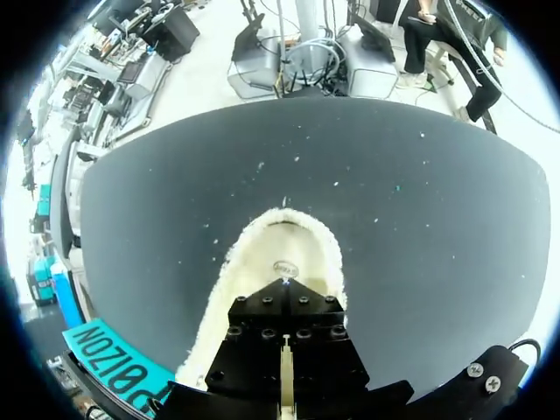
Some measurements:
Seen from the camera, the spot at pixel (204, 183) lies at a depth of 0.17 m.
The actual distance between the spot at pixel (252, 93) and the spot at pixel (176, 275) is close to 0.94 m.
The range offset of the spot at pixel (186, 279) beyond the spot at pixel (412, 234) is 0.04 m.
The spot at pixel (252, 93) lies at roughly 0.80 m from the camera.
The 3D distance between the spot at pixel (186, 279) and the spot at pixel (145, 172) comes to 0.15 m.
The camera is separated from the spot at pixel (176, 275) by 0.17 m.
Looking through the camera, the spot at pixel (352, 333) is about 0.14 m away.
